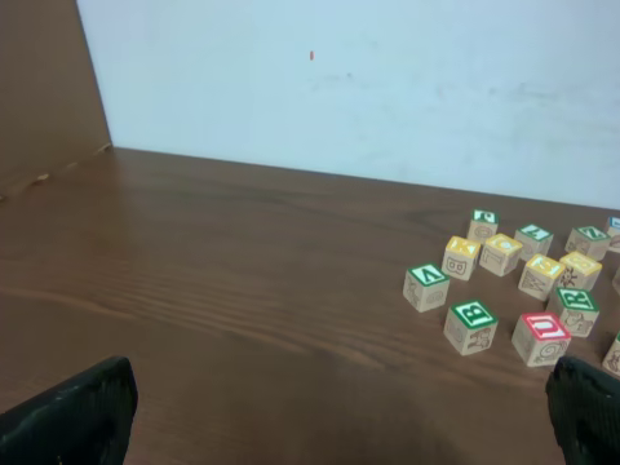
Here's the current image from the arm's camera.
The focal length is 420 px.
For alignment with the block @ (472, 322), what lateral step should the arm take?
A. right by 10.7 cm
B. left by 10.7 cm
A
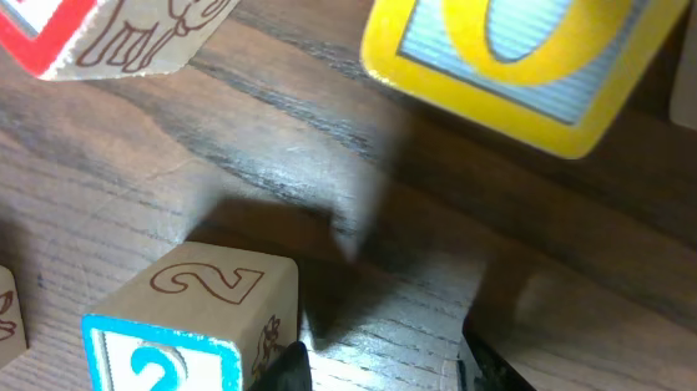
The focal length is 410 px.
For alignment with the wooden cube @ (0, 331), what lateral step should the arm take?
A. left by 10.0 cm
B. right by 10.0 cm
A
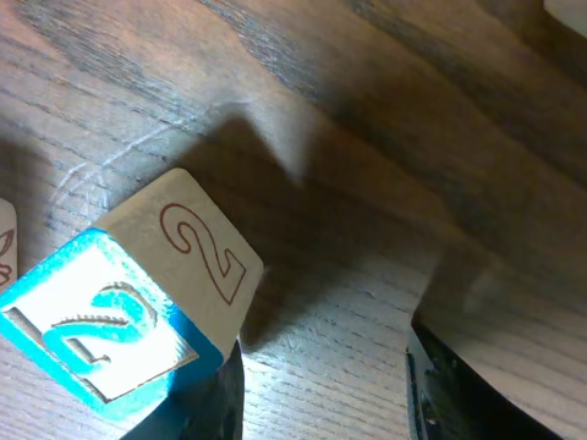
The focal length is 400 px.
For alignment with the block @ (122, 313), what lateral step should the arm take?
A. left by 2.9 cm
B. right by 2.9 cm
A
